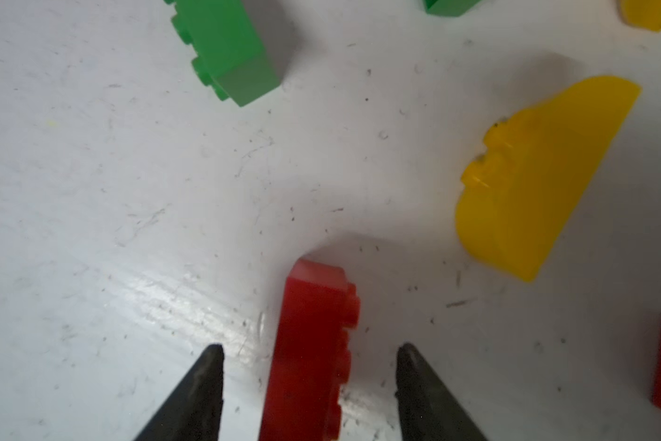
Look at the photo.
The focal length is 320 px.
the red lego brick located at (320, 302) offset from fingertips = Right by 0.1 inches, up by 0.6 inches and forward by 0.2 inches
